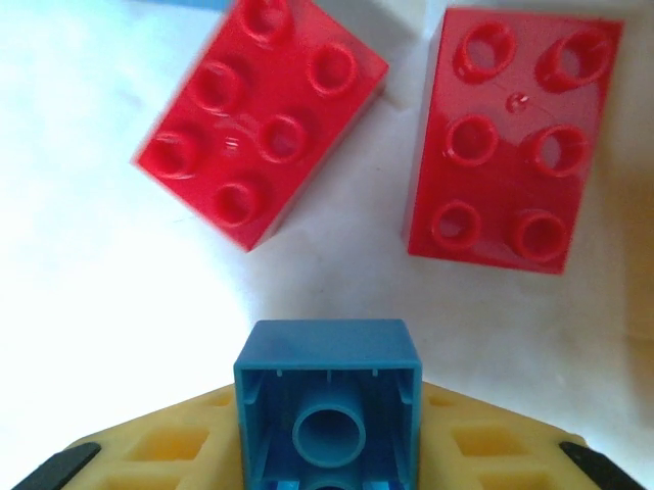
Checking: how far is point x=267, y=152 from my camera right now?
approximately 7.9 cm

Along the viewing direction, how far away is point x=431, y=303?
approximately 10.4 cm

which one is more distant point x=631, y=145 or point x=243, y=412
point x=631, y=145

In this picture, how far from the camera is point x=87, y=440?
approximately 6.5 cm

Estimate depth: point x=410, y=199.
approximately 9.0 cm

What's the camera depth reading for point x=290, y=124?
approximately 7.8 cm

